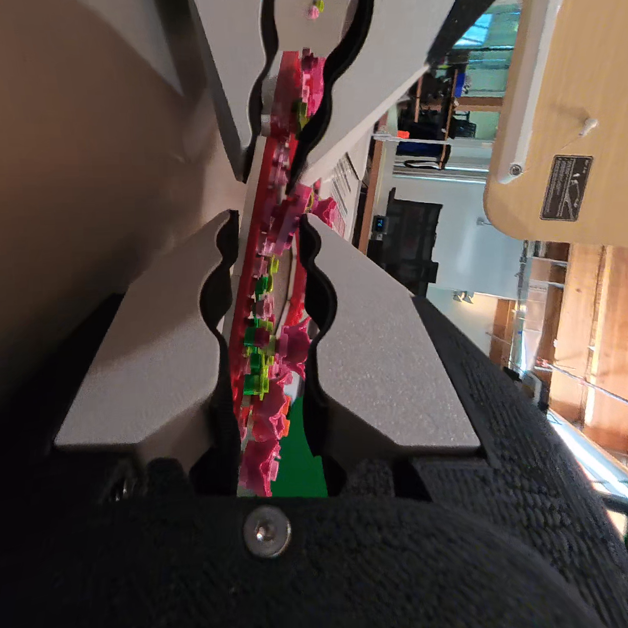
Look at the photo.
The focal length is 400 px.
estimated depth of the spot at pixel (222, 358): 8 cm
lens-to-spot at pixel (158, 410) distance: 7 cm
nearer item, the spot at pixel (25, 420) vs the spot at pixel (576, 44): The spot at pixel (25, 420)
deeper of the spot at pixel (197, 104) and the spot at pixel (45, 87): The spot at pixel (197, 104)
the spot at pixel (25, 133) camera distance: 7 cm
